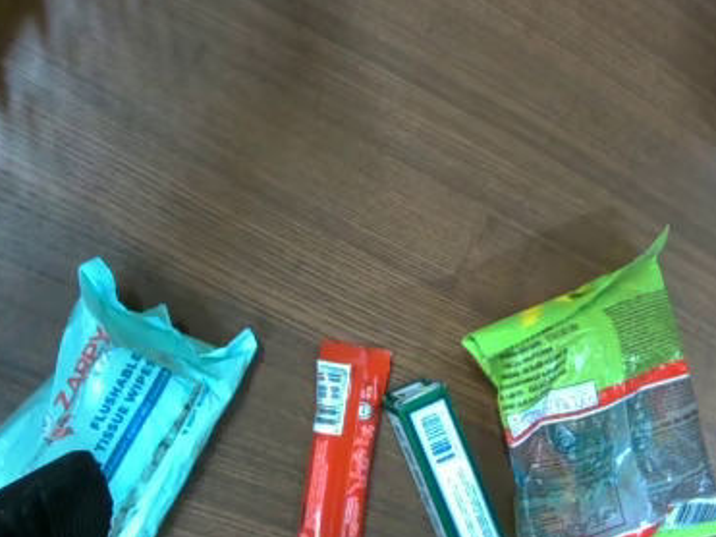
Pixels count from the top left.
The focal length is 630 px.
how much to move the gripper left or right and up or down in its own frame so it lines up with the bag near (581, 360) right by 78 mm, then down by 104 mm
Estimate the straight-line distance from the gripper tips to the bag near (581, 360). about 224 mm
